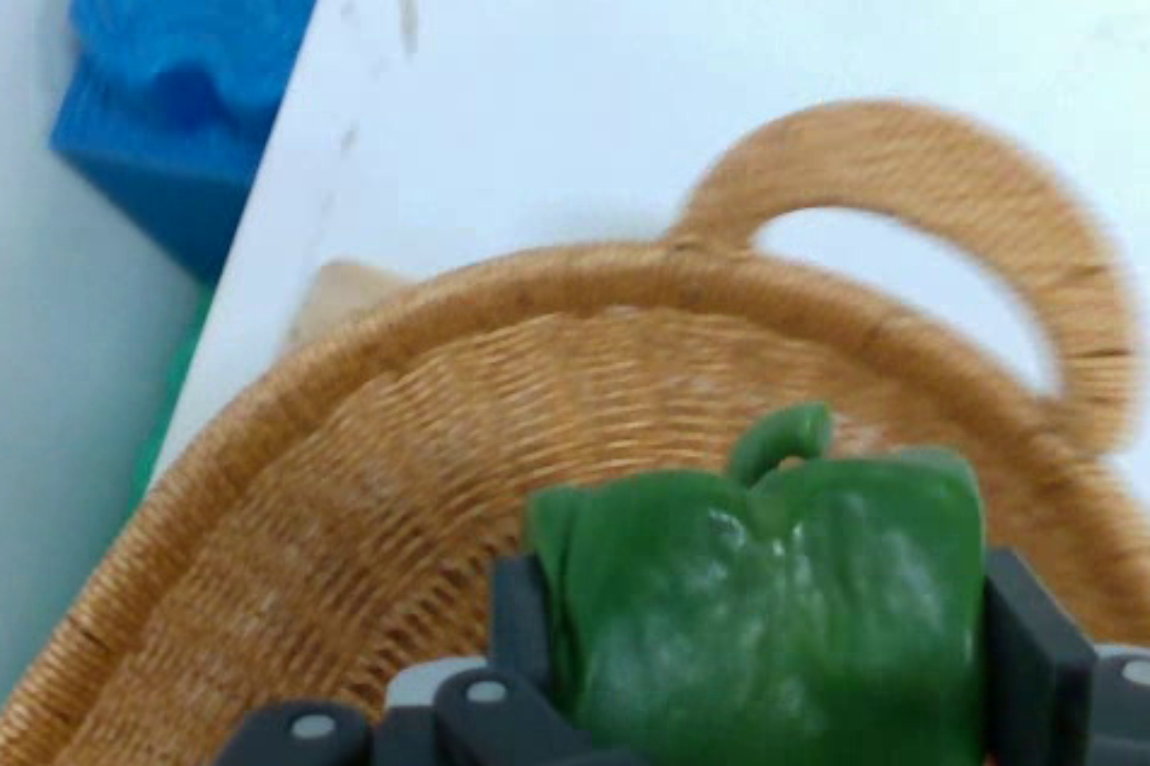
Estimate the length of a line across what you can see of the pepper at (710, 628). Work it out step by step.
Actual size ≈ 5.0 cm
Edges: (554, 633), (981, 622)
Size in the image = √((981 - 554)² + (633 - 622)²) = 427 px
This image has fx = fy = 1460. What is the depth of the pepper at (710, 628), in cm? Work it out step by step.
Depth = focal length · actual size / size in the image = 1460 · 5.0 / 427 = 17.1 cm
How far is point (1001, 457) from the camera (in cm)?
33.7
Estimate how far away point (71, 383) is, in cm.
66.2
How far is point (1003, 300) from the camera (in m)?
0.422
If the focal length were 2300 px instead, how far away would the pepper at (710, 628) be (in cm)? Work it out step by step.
Depth = focal length · actual size / size in the image = 2300 · 5.0 / 427 = 26.9 cm
